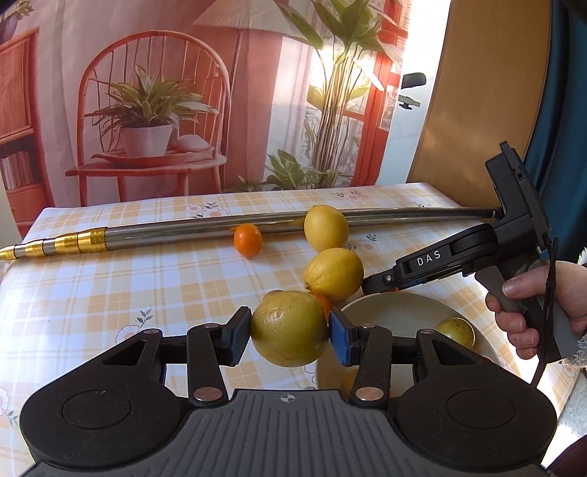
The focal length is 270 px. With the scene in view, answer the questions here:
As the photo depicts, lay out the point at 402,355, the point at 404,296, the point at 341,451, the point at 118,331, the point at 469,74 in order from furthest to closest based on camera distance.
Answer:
1. the point at 469,74
2. the point at 404,296
3. the point at 118,331
4. the point at 402,355
5. the point at 341,451

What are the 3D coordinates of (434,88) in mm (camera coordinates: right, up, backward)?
(395, 432, -574)

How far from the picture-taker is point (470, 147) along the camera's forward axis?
1.949ft

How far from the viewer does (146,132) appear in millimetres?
585

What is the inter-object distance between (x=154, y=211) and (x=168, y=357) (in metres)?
0.352

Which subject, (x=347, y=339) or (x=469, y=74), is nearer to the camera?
(x=347, y=339)

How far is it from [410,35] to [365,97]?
0.276 metres

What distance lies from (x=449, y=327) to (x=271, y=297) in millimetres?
182

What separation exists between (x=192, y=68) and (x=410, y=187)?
615mm

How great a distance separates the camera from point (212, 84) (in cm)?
57.0

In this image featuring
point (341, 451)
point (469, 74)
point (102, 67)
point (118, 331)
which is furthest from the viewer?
point (469, 74)

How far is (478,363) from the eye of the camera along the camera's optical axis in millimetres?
63

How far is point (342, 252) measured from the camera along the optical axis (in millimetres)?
273

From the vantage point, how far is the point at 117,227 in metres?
0.292

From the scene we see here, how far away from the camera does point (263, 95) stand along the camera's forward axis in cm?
62.8

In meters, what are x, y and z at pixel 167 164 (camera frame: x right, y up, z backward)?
(-0.322, 0.224, -0.658)

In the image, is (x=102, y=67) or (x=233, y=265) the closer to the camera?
(x=233, y=265)

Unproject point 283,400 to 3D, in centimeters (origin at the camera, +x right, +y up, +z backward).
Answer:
(-0.1, -3.6, -5.9)

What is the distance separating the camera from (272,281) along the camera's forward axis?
0.301 m

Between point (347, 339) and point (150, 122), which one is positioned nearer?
point (347, 339)

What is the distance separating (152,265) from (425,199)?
1.882 ft

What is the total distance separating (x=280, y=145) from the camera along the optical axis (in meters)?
0.731

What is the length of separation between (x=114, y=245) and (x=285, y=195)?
0.987ft
